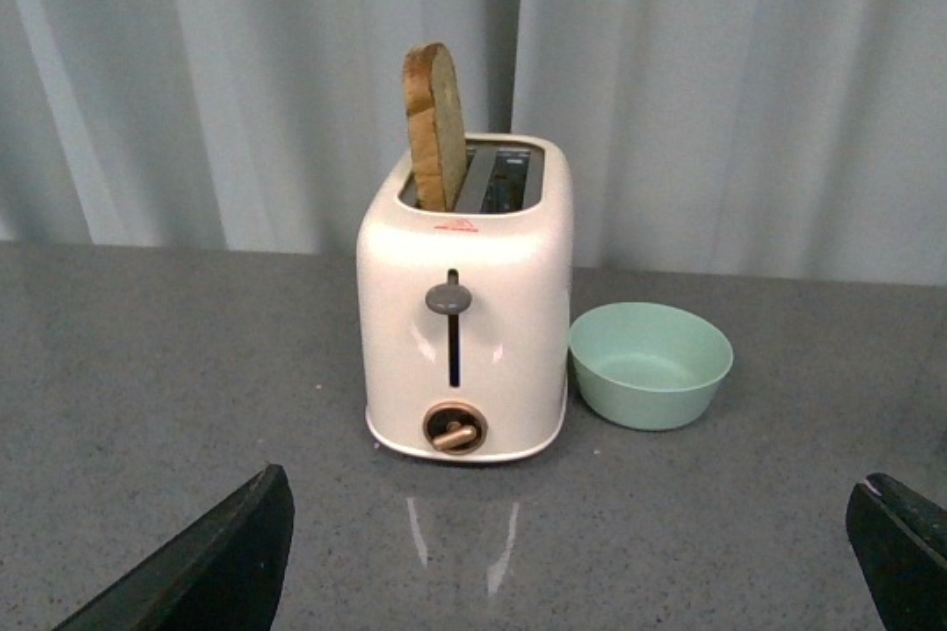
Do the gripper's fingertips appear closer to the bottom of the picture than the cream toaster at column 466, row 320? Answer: Yes.
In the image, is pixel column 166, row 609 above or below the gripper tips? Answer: Below.
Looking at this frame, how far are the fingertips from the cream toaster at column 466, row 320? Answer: 11.4 in.
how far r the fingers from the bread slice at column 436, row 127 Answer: 14.3 in.
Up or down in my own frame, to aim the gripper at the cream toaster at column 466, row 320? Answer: Down.
